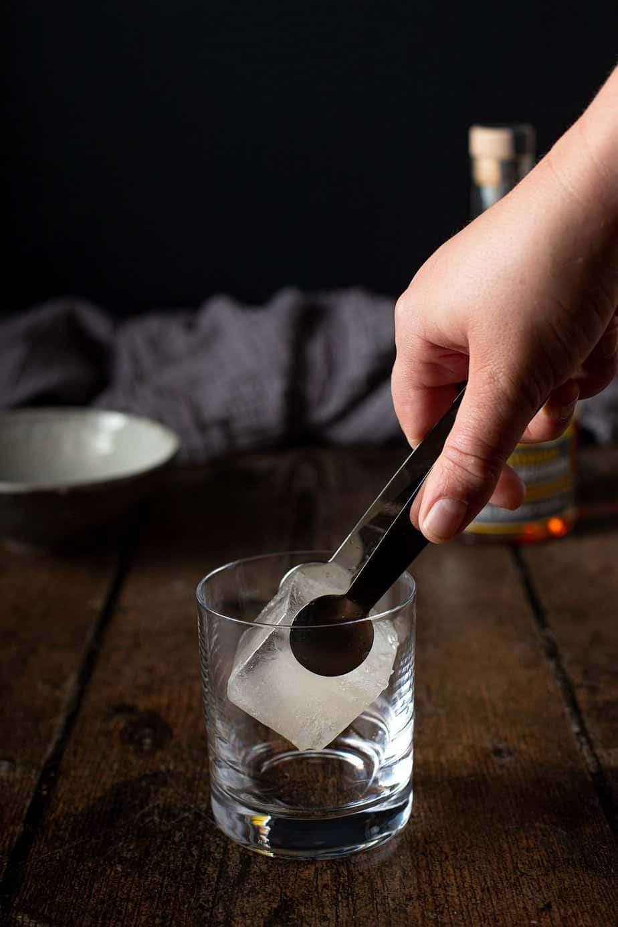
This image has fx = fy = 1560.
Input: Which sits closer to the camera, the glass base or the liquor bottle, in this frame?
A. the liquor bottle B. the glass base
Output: B
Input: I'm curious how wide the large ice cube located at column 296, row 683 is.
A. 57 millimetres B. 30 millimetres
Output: A
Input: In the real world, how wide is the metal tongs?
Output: 24 millimetres
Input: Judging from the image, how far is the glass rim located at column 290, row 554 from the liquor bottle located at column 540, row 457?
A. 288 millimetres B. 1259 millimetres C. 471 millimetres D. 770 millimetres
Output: A
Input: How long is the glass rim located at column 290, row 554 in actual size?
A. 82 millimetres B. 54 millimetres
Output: A
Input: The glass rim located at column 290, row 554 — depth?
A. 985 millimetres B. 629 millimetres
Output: B
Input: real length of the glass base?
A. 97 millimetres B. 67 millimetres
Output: B
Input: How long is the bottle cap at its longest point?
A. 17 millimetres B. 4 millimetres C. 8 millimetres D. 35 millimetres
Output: D
